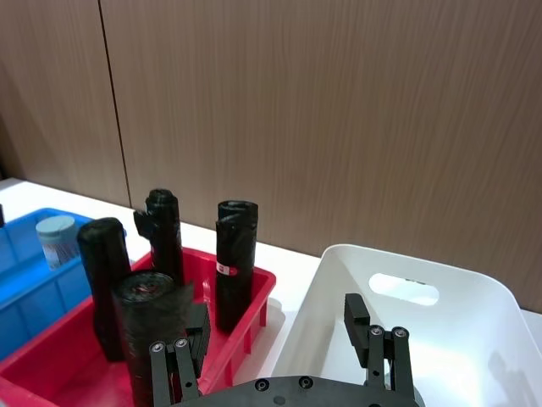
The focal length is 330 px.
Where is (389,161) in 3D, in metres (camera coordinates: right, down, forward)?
(0.170, -0.060, 0.472)

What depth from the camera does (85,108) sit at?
65.3 cm

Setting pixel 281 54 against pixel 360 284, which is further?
pixel 281 54

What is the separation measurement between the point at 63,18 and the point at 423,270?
0.709 metres

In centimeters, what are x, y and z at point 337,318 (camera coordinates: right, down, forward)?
(8.9, 14.9, 43.5)

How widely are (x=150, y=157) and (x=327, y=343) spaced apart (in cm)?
46.1

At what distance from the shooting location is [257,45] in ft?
1.578

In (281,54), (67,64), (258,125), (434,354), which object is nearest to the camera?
(434,354)

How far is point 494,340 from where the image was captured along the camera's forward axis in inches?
13.01

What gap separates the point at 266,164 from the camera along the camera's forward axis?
552 mm

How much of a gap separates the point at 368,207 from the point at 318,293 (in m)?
0.193

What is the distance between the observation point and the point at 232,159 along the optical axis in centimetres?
57.3

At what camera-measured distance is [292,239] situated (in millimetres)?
592

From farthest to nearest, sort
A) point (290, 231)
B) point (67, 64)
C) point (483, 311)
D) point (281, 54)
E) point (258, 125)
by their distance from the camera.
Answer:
point (67, 64), point (290, 231), point (258, 125), point (281, 54), point (483, 311)

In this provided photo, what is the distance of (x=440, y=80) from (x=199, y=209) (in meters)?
0.450

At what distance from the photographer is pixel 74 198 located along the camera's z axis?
0.743m

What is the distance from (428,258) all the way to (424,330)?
139mm

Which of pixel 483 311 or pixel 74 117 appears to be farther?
pixel 74 117

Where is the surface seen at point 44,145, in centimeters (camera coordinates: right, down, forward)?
(-50.4, -13.1, 74.0)

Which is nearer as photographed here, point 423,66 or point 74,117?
point 423,66

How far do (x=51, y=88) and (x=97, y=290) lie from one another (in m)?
0.537

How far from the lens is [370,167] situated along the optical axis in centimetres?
48.6

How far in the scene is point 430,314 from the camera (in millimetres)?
390
